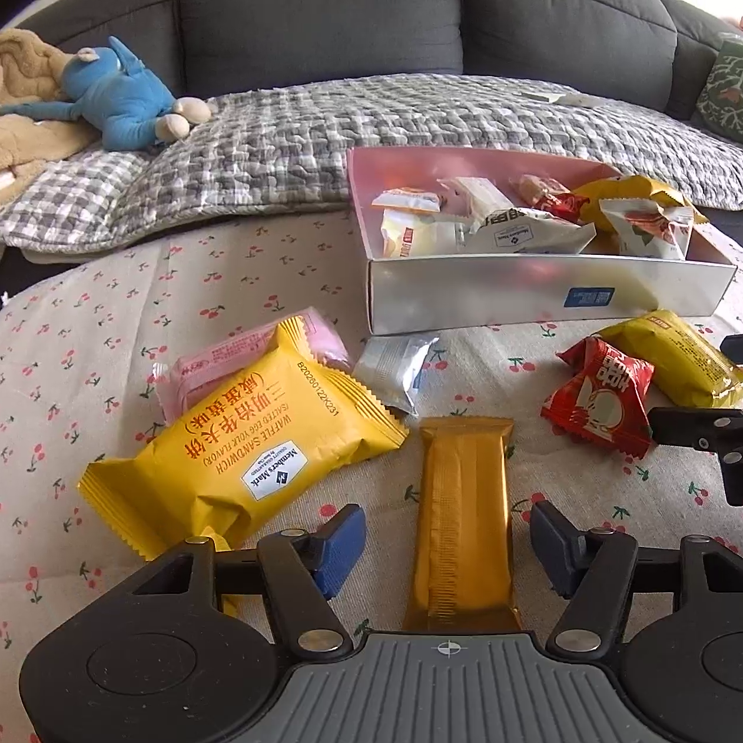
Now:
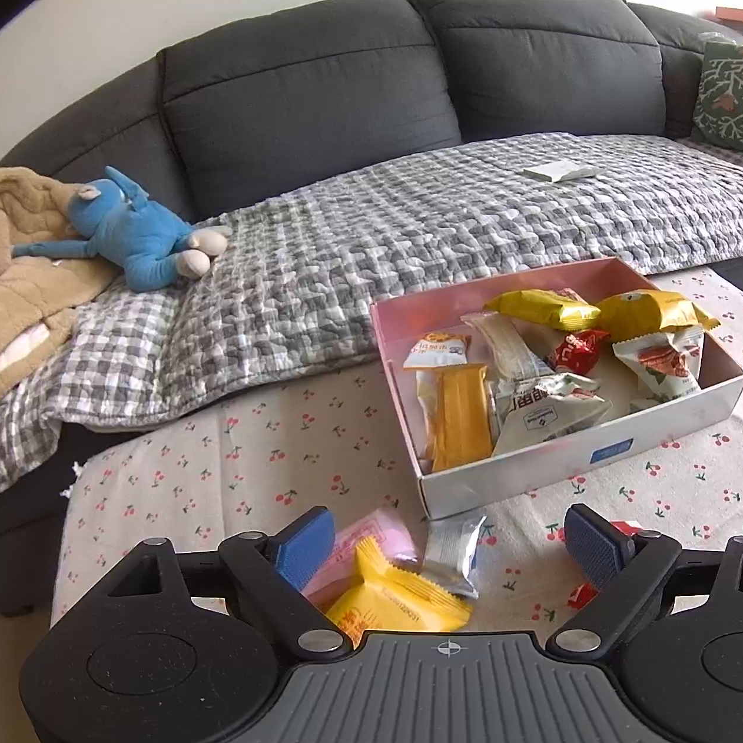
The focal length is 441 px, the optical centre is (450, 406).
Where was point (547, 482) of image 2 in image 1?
[513, 320]
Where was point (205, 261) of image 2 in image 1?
[185, 126]
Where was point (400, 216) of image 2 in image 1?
[391, 103]
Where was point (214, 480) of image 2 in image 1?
[140, 298]
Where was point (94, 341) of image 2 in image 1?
[56, 178]
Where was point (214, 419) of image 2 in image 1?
[156, 248]
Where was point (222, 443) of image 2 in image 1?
[158, 267]
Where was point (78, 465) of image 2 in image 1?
[7, 295]
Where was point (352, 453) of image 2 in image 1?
[296, 277]
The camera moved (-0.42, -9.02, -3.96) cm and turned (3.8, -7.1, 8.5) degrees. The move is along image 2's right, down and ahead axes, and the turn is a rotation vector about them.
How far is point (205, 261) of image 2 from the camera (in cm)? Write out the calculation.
Match in image 1: (185, 126)
Lens distortion: too large to triangulate
Depth by eye ≈ 52.1 cm
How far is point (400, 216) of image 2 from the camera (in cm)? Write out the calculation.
Match in image 1: (391, 103)
Lens distortion: too large to triangulate
Depth by eye ≈ 50.6 cm
